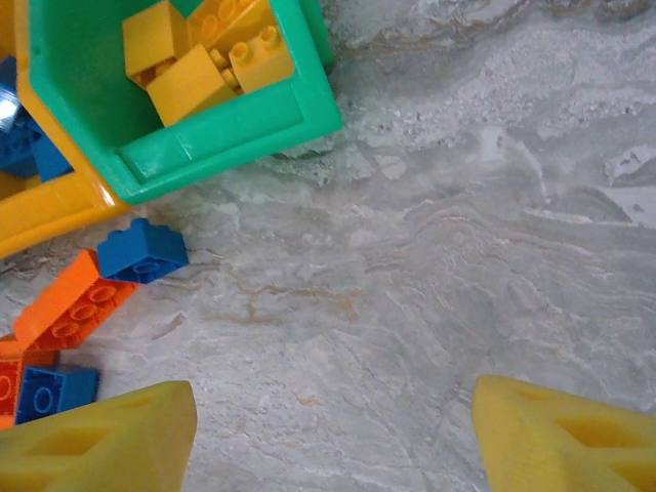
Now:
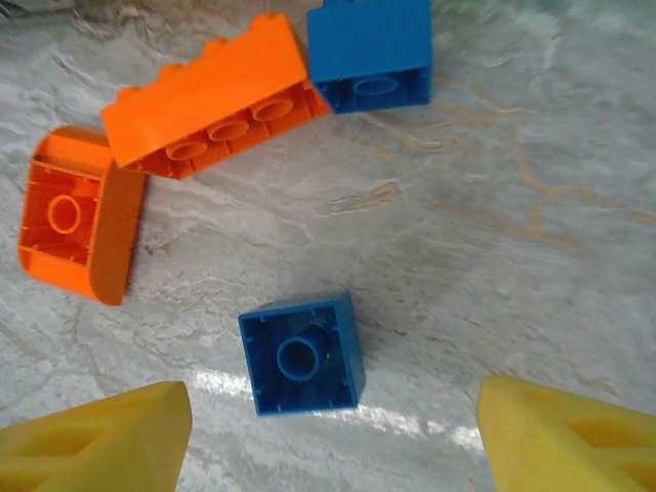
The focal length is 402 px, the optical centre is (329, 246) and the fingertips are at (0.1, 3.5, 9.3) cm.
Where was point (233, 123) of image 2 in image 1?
[84, 306]
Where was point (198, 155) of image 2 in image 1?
[76, 330]
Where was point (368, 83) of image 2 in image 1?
[140, 267]
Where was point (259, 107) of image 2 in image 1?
[91, 294]
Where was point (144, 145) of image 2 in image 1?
[31, 333]
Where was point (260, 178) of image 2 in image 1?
[116, 332]
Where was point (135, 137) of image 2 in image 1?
[27, 331]
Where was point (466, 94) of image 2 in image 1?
[205, 254]
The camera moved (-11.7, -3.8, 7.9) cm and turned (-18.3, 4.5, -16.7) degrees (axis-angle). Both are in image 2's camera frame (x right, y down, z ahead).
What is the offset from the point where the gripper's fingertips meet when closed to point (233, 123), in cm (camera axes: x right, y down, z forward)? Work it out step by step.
In image 1: (84, 306)
Lens distortion: small
Corrected for the turn = (84, 306) rotated by (18.3, -4.5, 16.7) degrees = (41, 93)
Parallax in x = 41 - 233 = -192 px
Pixels from centre = 41 - 329 = -288 px
Depth = (focal length * move right - pixels from centre * move ahead) / parallax = (402 * (-11.7) - (-288) * 7.9) / (-192) = (-4703.4 - (-2275.2)) / (-192) = -2428.2 / (-192) = 12.6 cm
Right of the camera = (x - centre x) * depth / focal length = (233 - 329) * 12.6 / 402 = -3.0 cm
Down from the camera = (y - centre y) * depth / focal length = (123 - 246) * 12.6 / 402 = -3.9 cm
From the fingertips = (right, down, depth) - fingertips = (-3.0, -3.9, 12.6) - (0.1, 3.5, 9.3) = (-3.1, -7.4, 3.3) cm
Between the fingers? no
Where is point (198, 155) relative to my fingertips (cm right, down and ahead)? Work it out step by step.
In image 1: (76, 330)
Lens distortion: small
Corrected for the turn = (76, 330) rotated by (18.3, -4.5, 16.7) degrees = (30, 116)
Parallax in x = 30 - 198 = -168 px
Pixels from centre = 30 - 329 = -299 px
Depth = (focal length * move right - pixels from centre * move ahead) / parallax = (402 * (-11.7) - (-299) * 7.9) / (-168) = (-4703.4 - (-2362.1)) / (-168) = -2341.3 / (-168) = 13.9 cm
Right of the camera = (x - centre x) * depth / focal length = (198 - 329) * 13.9 / 402 = -4.5 cm
Down from the camera = (y - centre y) * depth / focal length = (155 - 246) * 13.9 / 402 = -3.1 cm
From the fingertips = (right, down, depth) - fingertips = (-4.5, -3.1, 13.9) - (0.1, 3.5, 9.3) = (-4.6, -6.6, 4.6) cm
Between the fingers? no
